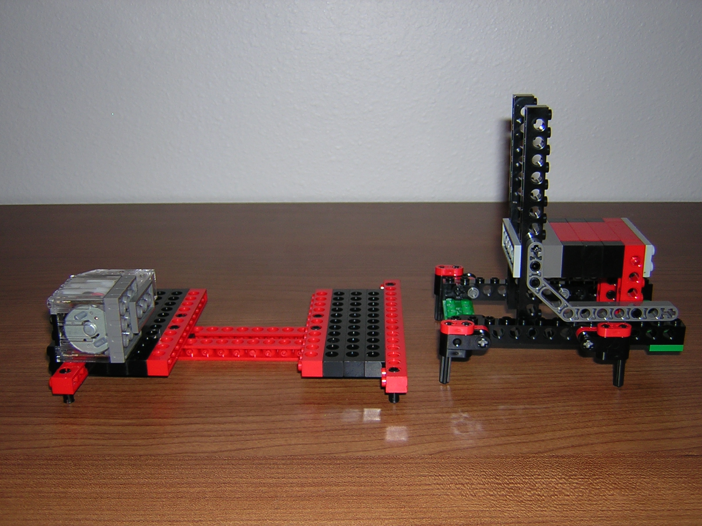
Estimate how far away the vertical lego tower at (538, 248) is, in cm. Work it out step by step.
Opposite edges: (531, 94), (531, 347)
Real span: about 12.6 cm
Span in the image = 347 - 94 = 253 px
Focal length: about 810 px
Distance = focal length * real span / span in the image = 810 * 12.6 / 253 = 40.3 cm
